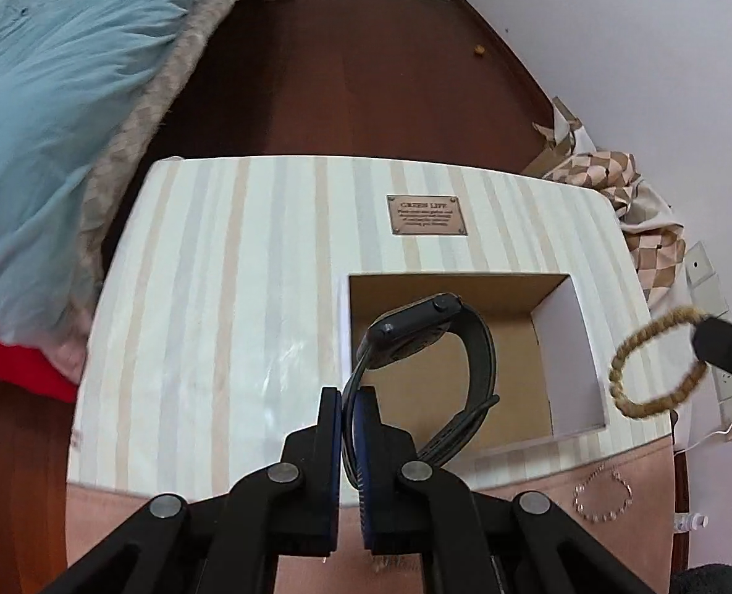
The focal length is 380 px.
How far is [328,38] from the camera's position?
135.5cm

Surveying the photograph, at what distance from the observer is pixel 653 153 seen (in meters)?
0.718

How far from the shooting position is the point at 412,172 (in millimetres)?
388

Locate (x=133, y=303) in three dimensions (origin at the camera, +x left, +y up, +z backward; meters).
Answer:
(0.207, -0.006, -0.294)

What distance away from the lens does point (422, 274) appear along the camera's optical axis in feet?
0.826

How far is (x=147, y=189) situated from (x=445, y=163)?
0.875 meters

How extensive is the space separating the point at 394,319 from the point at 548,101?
1.437 m

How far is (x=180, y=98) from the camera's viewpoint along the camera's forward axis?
110.2 cm

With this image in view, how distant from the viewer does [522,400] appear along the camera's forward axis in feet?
0.937

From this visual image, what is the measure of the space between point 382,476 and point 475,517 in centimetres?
2.4

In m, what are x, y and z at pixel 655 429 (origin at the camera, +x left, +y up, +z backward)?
(-0.293, -0.131, -0.282)

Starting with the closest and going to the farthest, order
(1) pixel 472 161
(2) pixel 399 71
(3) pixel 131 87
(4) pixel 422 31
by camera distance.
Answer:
(3) pixel 131 87, (1) pixel 472 161, (2) pixel 399 71, (4) pixel 422 31

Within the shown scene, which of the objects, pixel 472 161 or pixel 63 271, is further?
pixel 472 161

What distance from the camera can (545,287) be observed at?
0.913 feet

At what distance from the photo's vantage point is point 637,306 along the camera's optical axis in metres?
0.343

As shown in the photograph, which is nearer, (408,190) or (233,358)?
(233,358)

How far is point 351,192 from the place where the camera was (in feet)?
1.206

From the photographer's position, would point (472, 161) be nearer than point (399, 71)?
Yes

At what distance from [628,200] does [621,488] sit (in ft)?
2.170

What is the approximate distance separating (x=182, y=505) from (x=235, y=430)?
214 millimetres

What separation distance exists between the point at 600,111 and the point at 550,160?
1.186 ft

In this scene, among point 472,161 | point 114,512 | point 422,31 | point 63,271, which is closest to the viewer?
point 114,512

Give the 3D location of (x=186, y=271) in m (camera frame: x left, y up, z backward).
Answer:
(0.160, 0.024, -0.314)
